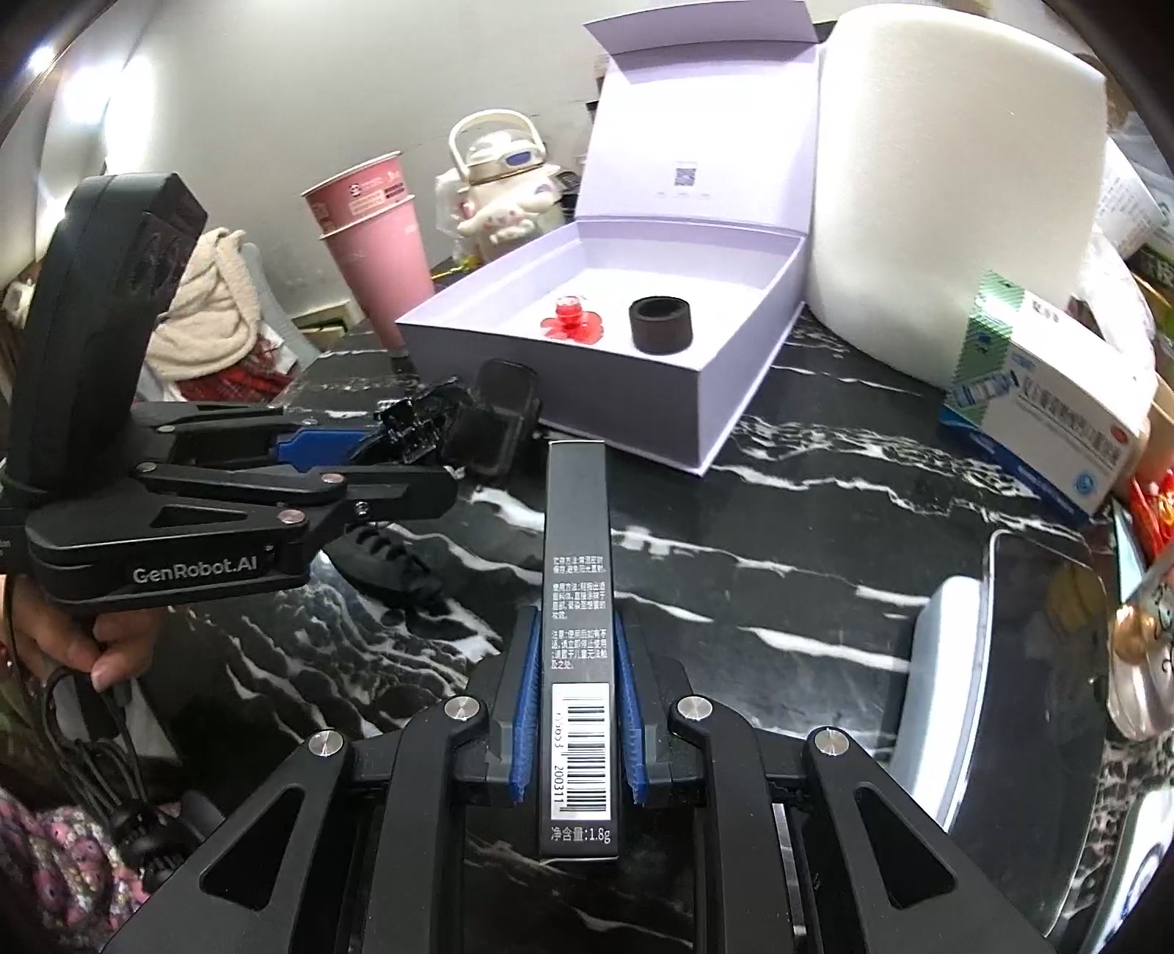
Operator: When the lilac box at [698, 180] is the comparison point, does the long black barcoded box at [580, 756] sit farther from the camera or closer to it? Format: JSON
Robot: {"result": "closer"}
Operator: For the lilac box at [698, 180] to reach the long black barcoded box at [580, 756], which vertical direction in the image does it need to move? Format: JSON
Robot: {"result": "down"}
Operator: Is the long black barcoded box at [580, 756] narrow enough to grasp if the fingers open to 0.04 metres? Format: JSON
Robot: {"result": true}
